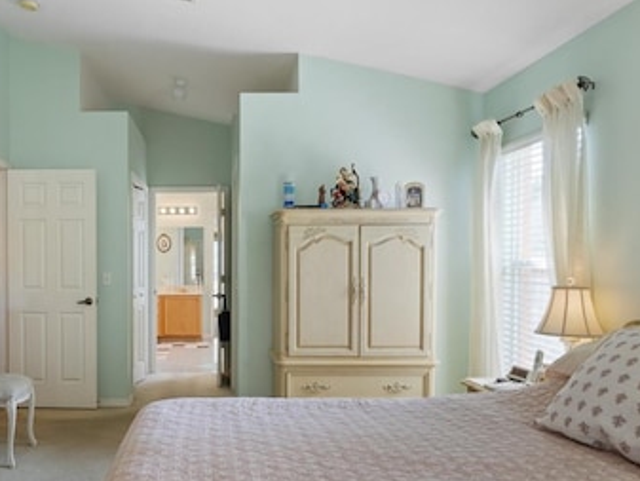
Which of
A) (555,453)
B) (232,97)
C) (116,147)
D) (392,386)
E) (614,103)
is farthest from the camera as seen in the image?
(232,97)

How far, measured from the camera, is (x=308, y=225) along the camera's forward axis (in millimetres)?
3609

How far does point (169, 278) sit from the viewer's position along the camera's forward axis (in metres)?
8.97

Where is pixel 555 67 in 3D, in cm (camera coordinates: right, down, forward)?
(133, -102, 357)

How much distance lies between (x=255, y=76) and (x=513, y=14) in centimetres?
218

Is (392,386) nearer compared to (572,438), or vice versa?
(572,438)

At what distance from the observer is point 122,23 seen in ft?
12.1

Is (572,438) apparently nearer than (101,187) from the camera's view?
Yes

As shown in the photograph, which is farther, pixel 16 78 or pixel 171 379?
pixel 171 379

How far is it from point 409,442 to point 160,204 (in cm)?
761

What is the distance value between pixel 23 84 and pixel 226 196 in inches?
83.5

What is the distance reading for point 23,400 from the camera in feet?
10.1

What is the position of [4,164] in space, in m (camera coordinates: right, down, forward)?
(-2.57, -0.63, 3.95)

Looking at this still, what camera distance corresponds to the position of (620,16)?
10.0ft

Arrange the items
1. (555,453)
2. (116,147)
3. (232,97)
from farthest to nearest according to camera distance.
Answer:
(232,97) → (116,147) → (555,453)

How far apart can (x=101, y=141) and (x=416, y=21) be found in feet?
8.48

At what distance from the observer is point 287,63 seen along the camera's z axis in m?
4.34

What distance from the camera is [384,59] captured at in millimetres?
4085

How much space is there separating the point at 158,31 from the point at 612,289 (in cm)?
323

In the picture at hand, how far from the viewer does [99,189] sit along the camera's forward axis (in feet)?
14.0

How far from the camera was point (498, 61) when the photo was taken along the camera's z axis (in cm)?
389

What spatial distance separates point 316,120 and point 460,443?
9.44 ft

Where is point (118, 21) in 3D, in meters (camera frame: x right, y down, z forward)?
(-1.46, -1.58, 3.67)
